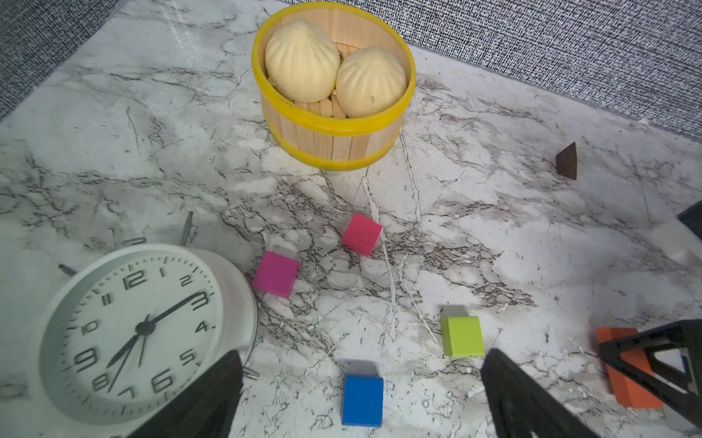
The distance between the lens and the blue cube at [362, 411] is seven inches.
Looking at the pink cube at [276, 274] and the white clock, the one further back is the pink cube.
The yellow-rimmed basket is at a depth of nine inches.
